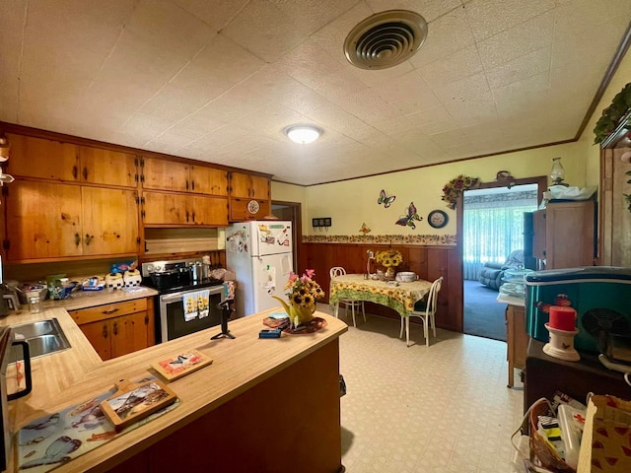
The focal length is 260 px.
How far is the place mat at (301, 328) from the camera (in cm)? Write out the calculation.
Edge pixels: (262, 324), (326, 323)
Physical span ≈ 37.8 cm
Span in pixels = √((326 − 262)² + (324 − 323)²) = 64 px
Depth = focal length × physical span / span in pixels = 260 × 37.8 / 64 = 153.6 cm
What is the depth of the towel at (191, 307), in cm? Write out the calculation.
Edge pixels: (189, 292), (191, 320)
Physical span ≈ 32.4 cm
Span in pixels = √((191 − 189)² + (320 − 292)²) = 28 px
Depth = focal length × physical span / span in pixels = 260 × 32.4 / 28 = 300.9 cm
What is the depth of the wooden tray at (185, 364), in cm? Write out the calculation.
Edge pixels: (158, 374), (205, 354)
Physical span ≈ 21.9 cm
Span in pixels = √((205 − 158)² + (374 − 354)²) = 51 px
Depth = focal length × physical span / span in pixels = 260 × 21.9 / 51 = 111.6 cm
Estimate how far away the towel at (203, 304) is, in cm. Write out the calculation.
Edge pixels: (203, 290), (203, 318)
Physical span ≈ 33.6 cm
Span in pixels = 318 − 290 = 28 px
Depth = focal length × physical span / span in pixels = 260 × 33.6 / 28 = 312.0 cm
